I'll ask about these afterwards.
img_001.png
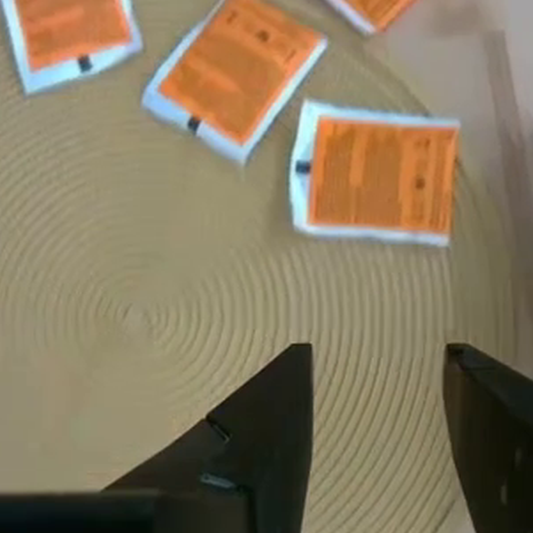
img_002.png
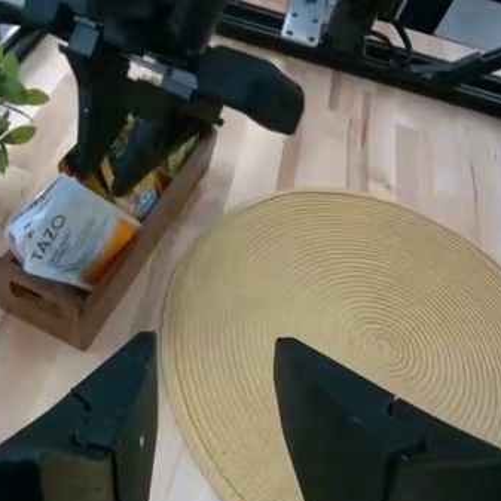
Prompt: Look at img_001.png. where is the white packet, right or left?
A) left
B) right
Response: B

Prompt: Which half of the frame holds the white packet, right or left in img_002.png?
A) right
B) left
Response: B

